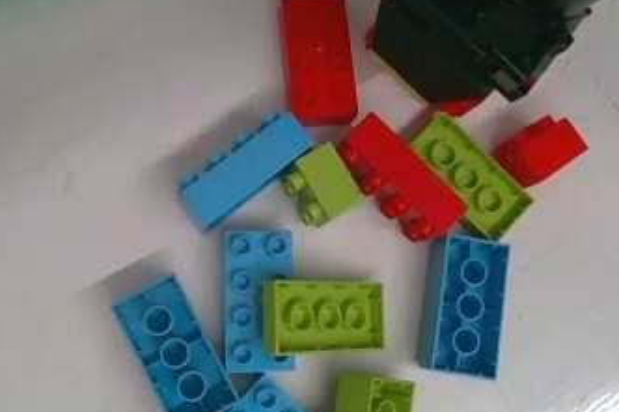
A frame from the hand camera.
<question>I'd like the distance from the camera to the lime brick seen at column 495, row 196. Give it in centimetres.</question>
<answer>Approx. 36.3 centimetres.</answer>
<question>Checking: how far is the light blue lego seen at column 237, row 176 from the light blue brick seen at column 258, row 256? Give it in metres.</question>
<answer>Approx. 0.038 metres.</answer>
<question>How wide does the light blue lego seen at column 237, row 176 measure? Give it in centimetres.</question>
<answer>Approx. 2.2 centimetres.</answer>
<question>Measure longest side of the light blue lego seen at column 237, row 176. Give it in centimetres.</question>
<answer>Approx. 6.4 centimetres.</answer>
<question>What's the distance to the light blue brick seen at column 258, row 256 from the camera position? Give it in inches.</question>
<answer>Approx. 13.2 inches.</answer>
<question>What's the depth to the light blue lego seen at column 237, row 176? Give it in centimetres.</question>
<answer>Approx. 32.9 centimetres.</answer>
